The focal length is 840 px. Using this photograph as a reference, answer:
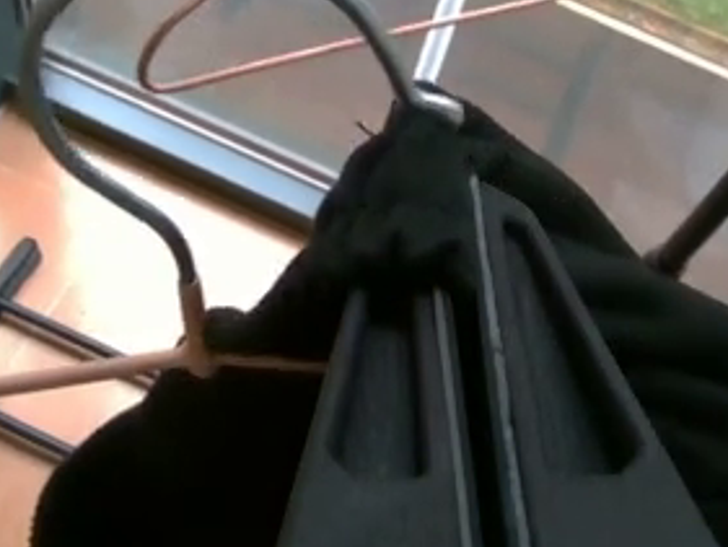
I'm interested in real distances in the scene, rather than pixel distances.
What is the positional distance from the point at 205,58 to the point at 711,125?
0.776 m

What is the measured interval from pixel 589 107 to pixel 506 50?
0.139m

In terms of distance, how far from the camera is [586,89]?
110.8cm

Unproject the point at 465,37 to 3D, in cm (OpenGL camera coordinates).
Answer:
(13.9, 32.1, -112.3)

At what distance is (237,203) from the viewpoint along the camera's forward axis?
4.767 feet

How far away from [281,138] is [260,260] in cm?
21.2

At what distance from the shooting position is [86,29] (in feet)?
4.601

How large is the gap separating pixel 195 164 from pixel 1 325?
0.398 m

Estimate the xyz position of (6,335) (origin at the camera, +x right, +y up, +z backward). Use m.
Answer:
(-0.531, -0.091, -1.266)

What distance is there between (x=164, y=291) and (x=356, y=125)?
1.333 ft

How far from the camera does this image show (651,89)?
106.8cm

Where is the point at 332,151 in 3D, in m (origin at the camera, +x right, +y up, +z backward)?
(-0.049, 0.208, -1.416)

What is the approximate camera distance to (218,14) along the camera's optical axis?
126.7 centimetres

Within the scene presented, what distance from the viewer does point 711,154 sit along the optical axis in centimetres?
111.4

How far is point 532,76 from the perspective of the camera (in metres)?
1.127

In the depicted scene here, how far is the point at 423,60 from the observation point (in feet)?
3.880

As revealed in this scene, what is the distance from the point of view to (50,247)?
4.428 ft

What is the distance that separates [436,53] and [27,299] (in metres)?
0.722
